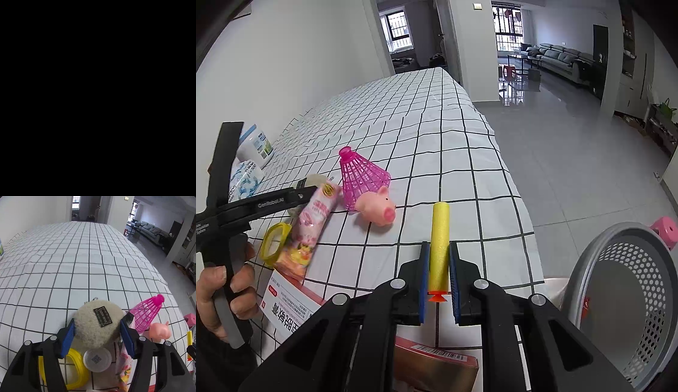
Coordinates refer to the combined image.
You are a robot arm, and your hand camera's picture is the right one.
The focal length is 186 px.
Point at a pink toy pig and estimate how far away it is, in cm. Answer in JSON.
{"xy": [378, 207], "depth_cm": 17.0}
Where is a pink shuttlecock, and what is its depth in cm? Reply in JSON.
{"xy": [360, 177], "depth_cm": 19.4}
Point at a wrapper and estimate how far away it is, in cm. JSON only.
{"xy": [311, 220], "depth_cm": 17.3}
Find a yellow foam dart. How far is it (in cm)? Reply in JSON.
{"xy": [439, 241], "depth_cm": 12.1}
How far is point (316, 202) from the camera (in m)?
0.183
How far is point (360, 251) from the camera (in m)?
0.176
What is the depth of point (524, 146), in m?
1.397
